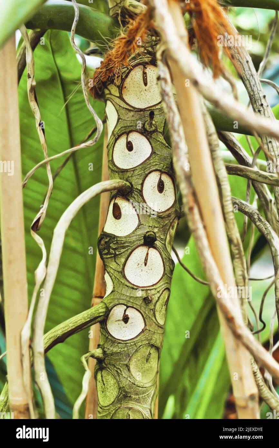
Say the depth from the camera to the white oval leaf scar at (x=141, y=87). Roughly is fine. 49 cm.
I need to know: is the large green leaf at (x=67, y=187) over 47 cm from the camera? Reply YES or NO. YES.
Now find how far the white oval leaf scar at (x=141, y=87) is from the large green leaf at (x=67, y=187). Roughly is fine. 23 cm.
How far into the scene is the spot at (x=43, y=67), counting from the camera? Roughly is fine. 66 cm.
